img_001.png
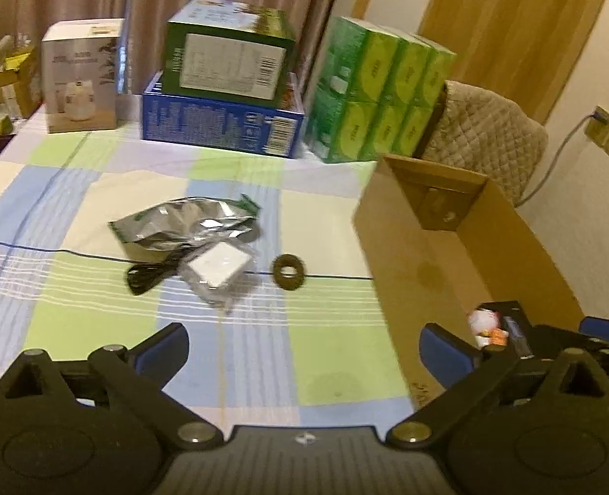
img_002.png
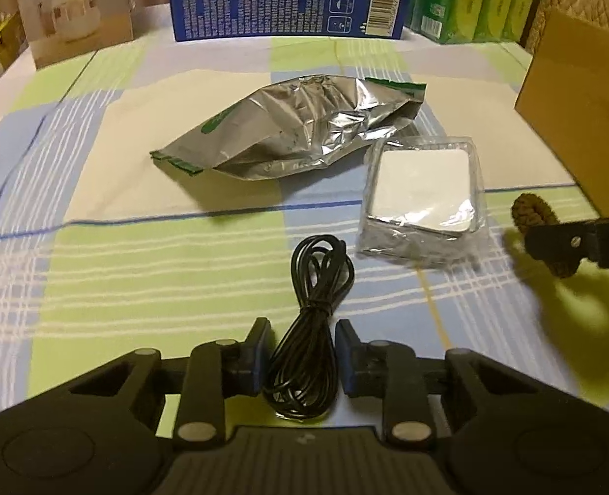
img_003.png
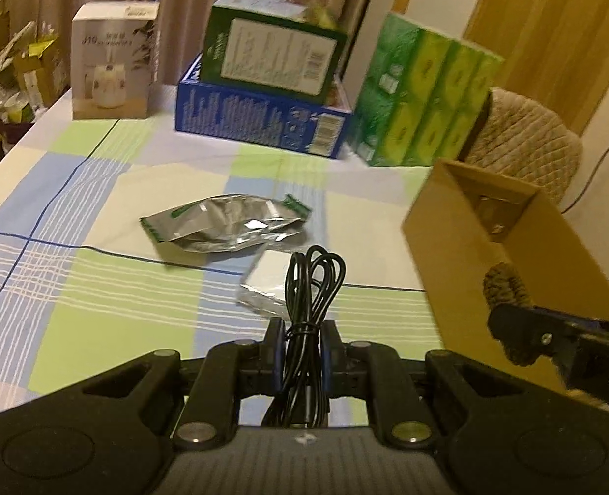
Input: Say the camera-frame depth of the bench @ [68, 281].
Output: About 0.321 meters.
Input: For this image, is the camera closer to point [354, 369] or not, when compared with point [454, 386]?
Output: No.
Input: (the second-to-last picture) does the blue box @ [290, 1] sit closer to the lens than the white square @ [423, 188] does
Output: No.
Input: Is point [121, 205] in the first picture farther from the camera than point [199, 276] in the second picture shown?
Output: Yes.
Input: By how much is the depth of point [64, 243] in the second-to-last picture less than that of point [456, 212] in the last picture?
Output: 0.200 meters.
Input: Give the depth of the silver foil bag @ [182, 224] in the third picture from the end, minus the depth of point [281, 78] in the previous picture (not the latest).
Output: 0.121 meters.
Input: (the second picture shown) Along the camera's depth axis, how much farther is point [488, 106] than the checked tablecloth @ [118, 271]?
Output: About 0.141 meters.
